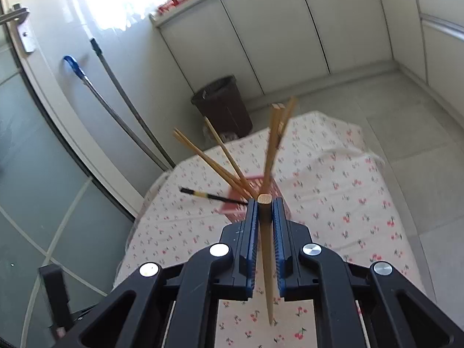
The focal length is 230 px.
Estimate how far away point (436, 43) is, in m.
0.596
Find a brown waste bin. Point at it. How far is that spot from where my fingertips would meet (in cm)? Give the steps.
Where the fingertips would meet: at (267, 213), depth ≈ 12.9 cm
Brown waste bin: at (222, 106), depth ≈ 107.8 cm
Ahead = object depth - fingertip depth = 107.8 - 12.9 = 94.9 cm
Right of the fingertips ≈ -21.0 cm
Down from the fingertips ≈ -25.2 cm
Total distance = √(ahead² + right² + down²) = √(94.9² + (-21.0)² + (-25.2)²) = 100.4 cm
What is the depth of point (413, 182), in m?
0.613
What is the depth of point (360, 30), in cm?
103.1
